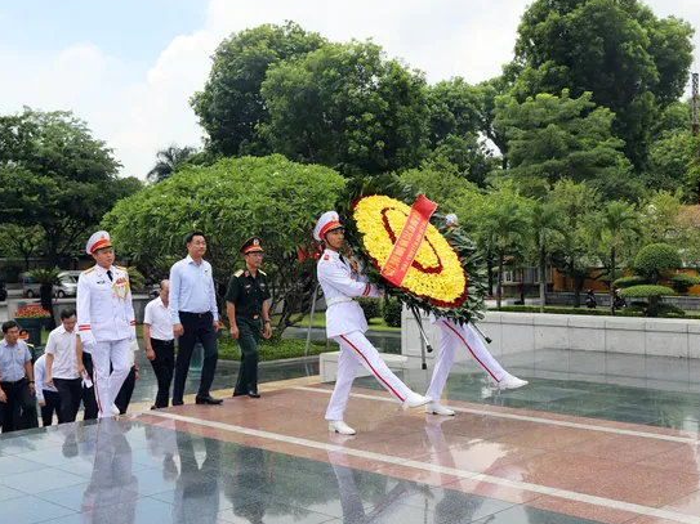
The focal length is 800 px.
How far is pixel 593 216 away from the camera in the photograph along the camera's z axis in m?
29.3

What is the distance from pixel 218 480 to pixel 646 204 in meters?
32.5

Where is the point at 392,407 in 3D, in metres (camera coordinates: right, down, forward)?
(0.46, 1.59, 8.76)

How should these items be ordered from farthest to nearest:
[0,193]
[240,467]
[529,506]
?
[0,193]
[240,467]
[529,506]

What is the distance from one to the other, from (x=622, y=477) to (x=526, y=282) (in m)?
39.2

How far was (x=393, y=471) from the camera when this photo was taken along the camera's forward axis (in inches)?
241

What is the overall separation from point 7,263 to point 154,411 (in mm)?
55903

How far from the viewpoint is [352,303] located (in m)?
7.50

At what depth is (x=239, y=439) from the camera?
732 cm

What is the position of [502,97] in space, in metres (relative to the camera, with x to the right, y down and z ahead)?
(8.21, -8.92, 43.70)

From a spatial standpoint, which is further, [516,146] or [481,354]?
[516,146]

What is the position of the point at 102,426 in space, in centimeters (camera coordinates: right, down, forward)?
(-244, 163, 786)

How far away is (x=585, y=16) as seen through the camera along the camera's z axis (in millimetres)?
44434

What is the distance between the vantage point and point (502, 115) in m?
40.5

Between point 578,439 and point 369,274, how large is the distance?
236 cm

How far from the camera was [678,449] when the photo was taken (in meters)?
6.72

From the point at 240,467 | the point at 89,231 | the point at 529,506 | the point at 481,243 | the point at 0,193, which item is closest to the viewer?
the point at 529,506

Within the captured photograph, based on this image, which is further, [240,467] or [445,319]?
[445,319]

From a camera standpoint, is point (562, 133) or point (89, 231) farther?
point (89, 231)

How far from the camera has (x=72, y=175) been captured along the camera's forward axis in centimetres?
3994

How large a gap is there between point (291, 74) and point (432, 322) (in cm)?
2970

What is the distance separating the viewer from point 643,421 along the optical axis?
7874mm

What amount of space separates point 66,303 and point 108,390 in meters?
22.0
